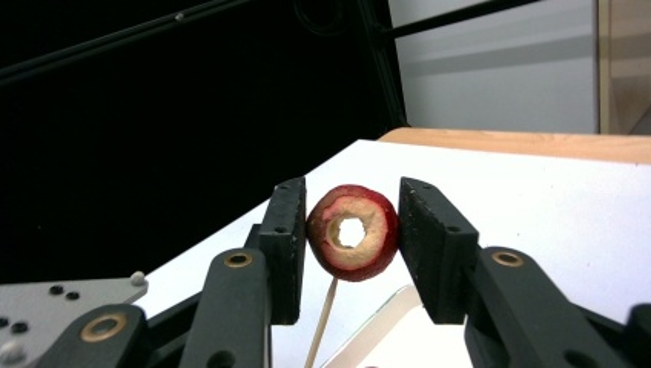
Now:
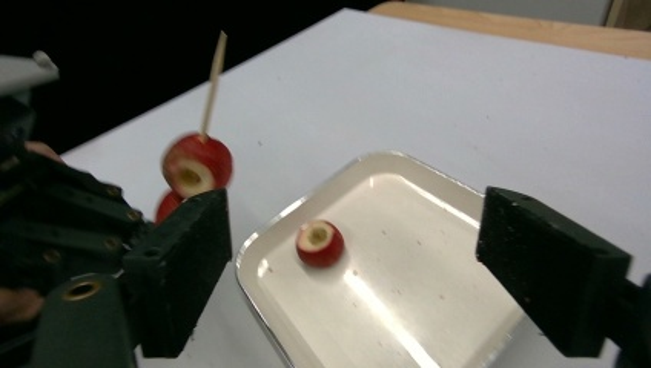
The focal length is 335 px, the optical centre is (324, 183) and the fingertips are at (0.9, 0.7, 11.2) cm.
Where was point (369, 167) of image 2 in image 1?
[410, 300]
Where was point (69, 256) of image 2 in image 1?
out of view
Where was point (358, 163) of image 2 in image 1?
[398, 296]
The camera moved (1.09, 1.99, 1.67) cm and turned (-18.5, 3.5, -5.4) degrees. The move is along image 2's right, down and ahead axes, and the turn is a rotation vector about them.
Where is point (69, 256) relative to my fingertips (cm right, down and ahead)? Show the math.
Match in image 1: out of view, so can't triangulate
Depth by eye ≈ 15.2 cm
Right of the camera ≈ -11.7 cm
Down from the camera ≈ 3.4 cm
From the fingertips = (right, down, depth) − fingertips = (-11.7, 3.4, 15.2) − (0.9, 0.7, 11.2) = (-12.6, 2.7, 4.0) cm
Between the fingers? no
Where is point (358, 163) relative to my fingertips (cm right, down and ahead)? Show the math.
Match in image 1: (398, 296)
Lens distortion: small
Without the rotation = (398, 296) rotated by (18.5, -3.5, 5.4) degrees = (368, 188)
Shift in y = 188 − 163 = 25 px
Pixels from centre = 188 − 183 = 5 px
Depth = (focal length × move down − pixels from centre × move ahead) / shift = (335 × 1.99 − 5 × 1.67) / 25 = (666.65 − 8.35) / 25 = 658.3 / 25 = 26.3 cm
Right of the camera = (x − centre x) × depth / focal length = (358 − 324) × 26.3 / 335 = 2.7 cm
Down from the camera = (y − centre y) × depth / focal length = (163 − 183) × 26.3 / 335 = -1.6 cm
From the fingertips = (right, down, depth) − fingertips = (2.7, -1.6, 26.3) − (0.9, 0.7, 11.2) = (1.8, -2.3, 15.1) cm
Between the fingers? no
